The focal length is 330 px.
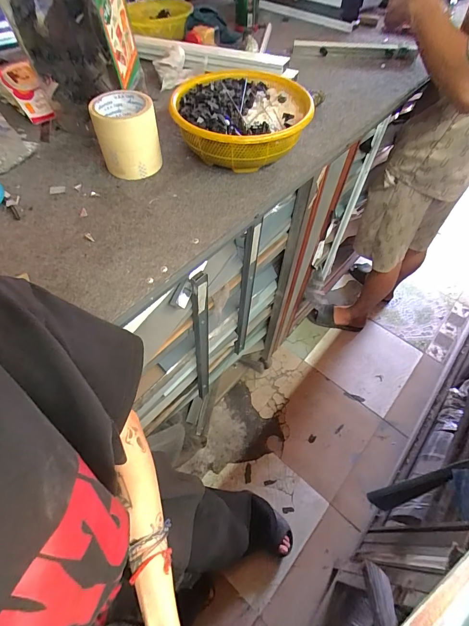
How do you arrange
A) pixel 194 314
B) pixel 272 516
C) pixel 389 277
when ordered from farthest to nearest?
pixel 389 277 > pixel 272 516 > pixel 194 314

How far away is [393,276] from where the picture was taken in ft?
4.124

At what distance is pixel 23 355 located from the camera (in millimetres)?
233

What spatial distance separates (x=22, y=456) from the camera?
7.58 inches

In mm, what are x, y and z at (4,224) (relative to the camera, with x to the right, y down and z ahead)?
(-333, -128, 472)

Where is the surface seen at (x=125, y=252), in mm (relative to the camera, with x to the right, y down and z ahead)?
(-149, -82, 445)

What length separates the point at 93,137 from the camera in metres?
0.594

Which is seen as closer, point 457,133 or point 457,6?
point 457,133

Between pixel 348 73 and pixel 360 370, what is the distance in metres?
1.086

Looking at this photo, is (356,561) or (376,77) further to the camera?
(356,561)

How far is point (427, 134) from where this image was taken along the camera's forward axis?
83.2 cm

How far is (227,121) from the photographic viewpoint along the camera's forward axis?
491 mm

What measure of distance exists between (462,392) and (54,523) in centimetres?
135.8

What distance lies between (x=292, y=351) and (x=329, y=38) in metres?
1.099

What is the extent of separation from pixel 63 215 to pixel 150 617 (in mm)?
500

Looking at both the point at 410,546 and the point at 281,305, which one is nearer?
the point at 410,546

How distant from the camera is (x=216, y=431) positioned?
4.211 ft

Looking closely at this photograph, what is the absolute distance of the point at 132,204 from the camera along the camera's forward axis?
19.85 inches

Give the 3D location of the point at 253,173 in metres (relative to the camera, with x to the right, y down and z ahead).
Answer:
(0.032, -0.233, 0.546)

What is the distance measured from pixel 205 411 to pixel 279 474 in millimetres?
367

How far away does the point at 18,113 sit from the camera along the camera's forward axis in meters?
0.652

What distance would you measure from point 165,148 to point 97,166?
119 mm

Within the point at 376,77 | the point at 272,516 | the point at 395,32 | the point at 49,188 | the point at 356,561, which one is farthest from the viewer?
the point at 272,516
